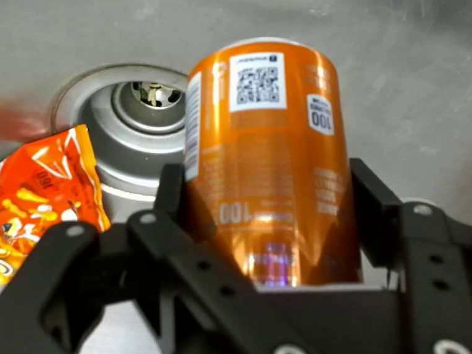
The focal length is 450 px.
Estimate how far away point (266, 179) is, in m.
0.13
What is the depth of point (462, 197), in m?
0.23
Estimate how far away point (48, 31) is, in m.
0.22
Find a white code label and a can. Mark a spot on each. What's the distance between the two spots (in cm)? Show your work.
White code label: at (258, 82), depth ≈ 14.5 cm
Can: at (273, 148), depth ≈ 13.4 cm
Gap in the image plane ≈ 2.1 cm
Depth gap = 14.5 − 13.4 = 1.1 cm
Distance = √(gap in the image plane² + depth gap²) = √(2.1² + 1.1²) = 2.4 cm
